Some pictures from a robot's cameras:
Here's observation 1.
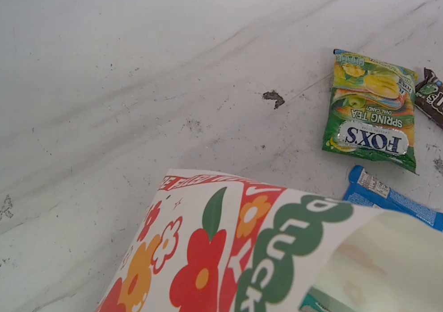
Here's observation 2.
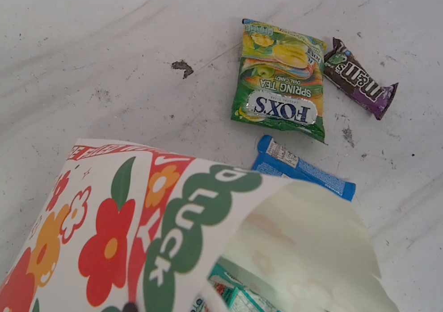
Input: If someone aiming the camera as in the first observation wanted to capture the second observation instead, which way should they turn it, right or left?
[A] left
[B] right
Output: [B]
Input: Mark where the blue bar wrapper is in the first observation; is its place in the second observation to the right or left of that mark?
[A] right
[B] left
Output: [B]
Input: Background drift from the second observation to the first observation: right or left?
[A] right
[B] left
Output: [A]
